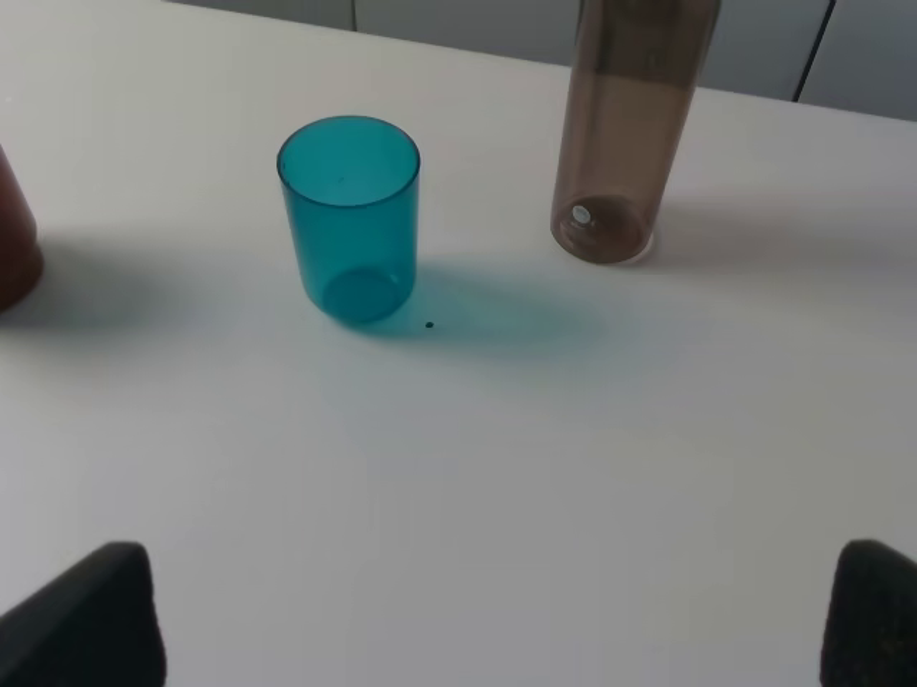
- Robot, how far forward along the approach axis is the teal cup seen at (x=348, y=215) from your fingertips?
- The teal cup seen at (x=348, y=215): 12.0in.
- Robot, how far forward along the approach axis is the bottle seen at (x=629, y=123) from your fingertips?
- The bottle seen at (x=629, y=123): 13.9in.
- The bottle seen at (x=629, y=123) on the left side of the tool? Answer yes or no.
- no
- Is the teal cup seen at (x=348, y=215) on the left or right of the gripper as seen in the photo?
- Left, judging by the image.
